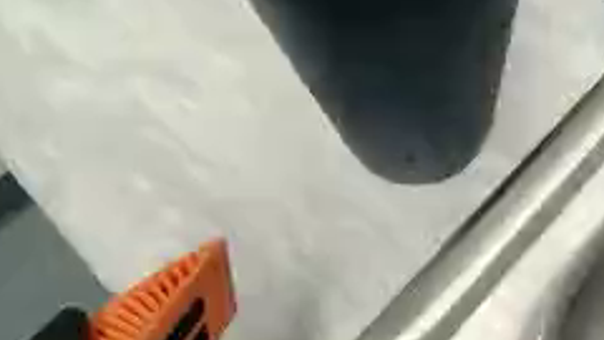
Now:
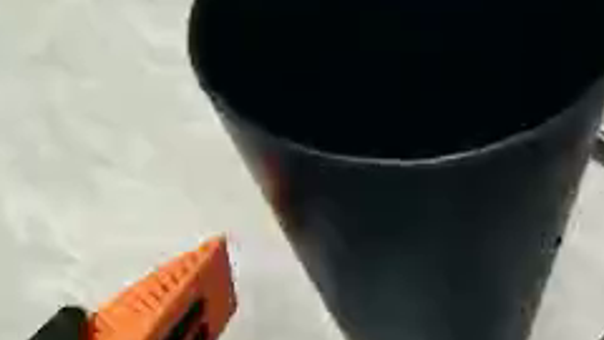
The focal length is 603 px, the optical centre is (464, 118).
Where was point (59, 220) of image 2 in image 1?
[58, 29]
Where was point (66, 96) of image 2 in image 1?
out of view
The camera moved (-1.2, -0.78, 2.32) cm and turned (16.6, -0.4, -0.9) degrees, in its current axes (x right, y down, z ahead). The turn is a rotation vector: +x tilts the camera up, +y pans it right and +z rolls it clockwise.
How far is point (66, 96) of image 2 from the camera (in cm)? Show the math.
In image 1: out of view, so can't triangulate
Depth by eye ≈ 34.1 cm
